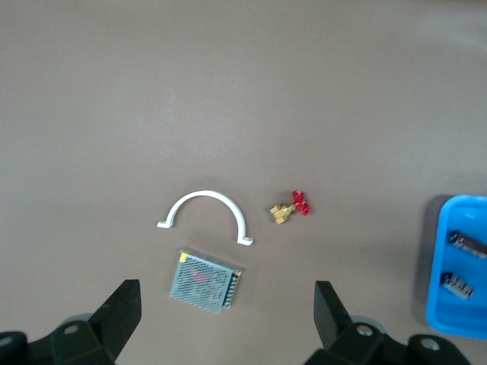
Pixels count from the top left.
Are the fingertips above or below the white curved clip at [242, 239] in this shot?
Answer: below
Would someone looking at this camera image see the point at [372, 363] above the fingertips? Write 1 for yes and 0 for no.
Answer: 0
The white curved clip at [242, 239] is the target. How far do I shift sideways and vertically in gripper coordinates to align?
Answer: 0.2 cm to the right, 8.4 cm down
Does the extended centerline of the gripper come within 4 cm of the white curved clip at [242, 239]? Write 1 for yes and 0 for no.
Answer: 0
